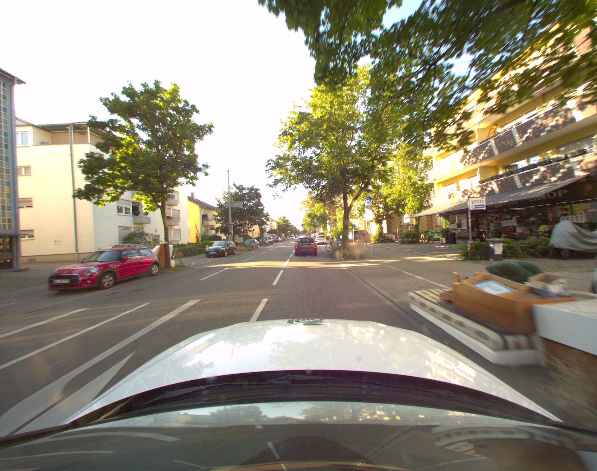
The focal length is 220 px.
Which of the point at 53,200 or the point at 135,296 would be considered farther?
the point at 53,200

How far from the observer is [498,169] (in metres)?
16.0

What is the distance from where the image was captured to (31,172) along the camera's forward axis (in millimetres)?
19756

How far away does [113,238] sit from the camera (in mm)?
21814

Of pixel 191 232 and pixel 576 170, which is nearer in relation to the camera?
pixel 576 170

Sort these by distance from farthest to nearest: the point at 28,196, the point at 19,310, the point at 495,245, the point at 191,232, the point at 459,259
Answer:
the point at 191,232
the point at 28,196
the point at 459,259
the point at 495,245
the point at 19,310

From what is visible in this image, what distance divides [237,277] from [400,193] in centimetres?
2114

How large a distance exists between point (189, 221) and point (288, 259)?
3292cm

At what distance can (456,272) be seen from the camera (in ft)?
14.3

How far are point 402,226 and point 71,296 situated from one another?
3569cm

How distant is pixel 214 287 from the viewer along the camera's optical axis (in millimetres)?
6787

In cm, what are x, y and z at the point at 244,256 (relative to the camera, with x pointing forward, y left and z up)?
(1916, 500, -190)

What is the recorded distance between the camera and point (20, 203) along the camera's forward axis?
14.2 metres

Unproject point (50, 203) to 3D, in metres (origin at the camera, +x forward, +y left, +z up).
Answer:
(19.81, 22.36, 2.70)

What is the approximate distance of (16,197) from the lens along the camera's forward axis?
14.0 metres

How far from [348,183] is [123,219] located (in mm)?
23215

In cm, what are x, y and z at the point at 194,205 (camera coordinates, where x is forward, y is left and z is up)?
(4031, 1948, 513)

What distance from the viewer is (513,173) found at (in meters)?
13.5

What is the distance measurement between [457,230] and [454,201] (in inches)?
200

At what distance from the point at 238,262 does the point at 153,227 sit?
64.3ft

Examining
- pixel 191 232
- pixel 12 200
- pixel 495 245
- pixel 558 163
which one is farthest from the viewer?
pixel 191 232

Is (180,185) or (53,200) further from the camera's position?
(53,200)

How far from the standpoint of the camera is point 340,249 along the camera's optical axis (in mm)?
14987
